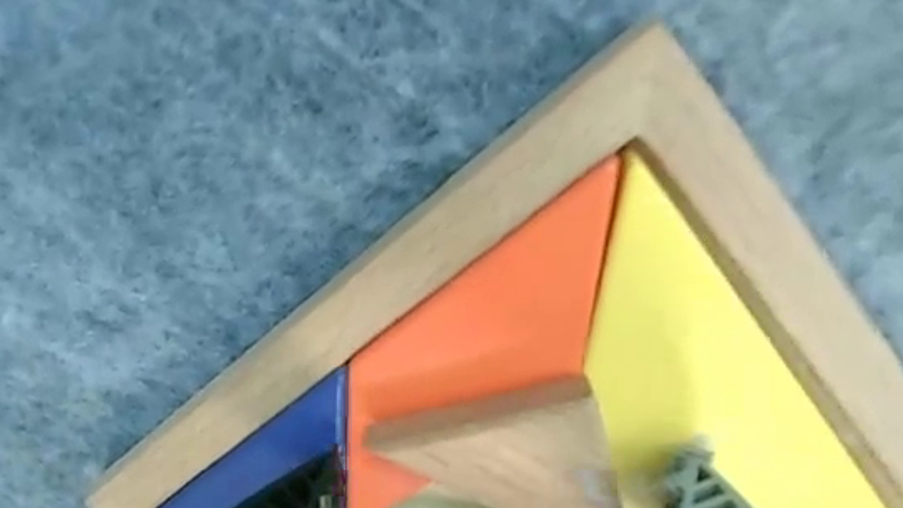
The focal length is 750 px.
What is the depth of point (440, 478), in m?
0.12
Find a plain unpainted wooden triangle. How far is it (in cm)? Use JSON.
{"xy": [525, 450], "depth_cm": 11.5}
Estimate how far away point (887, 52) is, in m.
0.10
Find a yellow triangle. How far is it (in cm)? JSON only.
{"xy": [683, 367], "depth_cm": 11.2}
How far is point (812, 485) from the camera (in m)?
0.12
